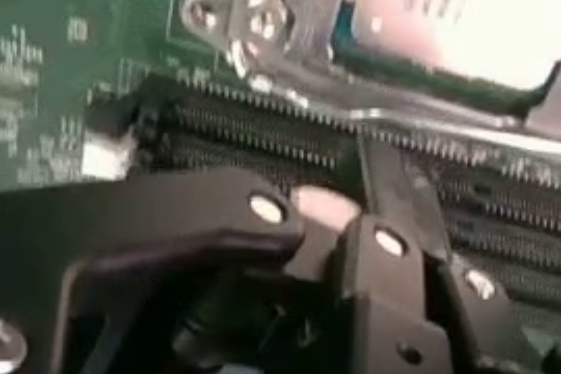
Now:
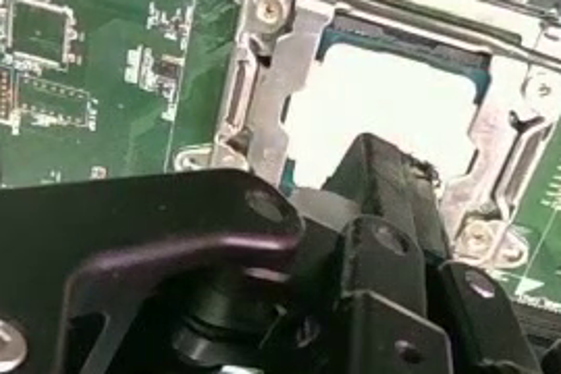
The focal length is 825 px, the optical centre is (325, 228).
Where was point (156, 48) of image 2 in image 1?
out of view
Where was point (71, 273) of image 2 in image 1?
on the gripper
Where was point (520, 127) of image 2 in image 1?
out of view
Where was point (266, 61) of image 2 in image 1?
out of view
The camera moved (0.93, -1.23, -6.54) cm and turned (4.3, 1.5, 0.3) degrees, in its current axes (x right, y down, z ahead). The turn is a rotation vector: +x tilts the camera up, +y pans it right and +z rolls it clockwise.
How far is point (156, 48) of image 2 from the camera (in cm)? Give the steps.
Same point in image 1: out of view, so can't triangulate
Estimated depth ≈ 21.4 cm
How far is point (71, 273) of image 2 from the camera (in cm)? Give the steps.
Same point in image 1: it moves with the camera, so can't triangulate
Estimated depth ≈ 8.2 cm
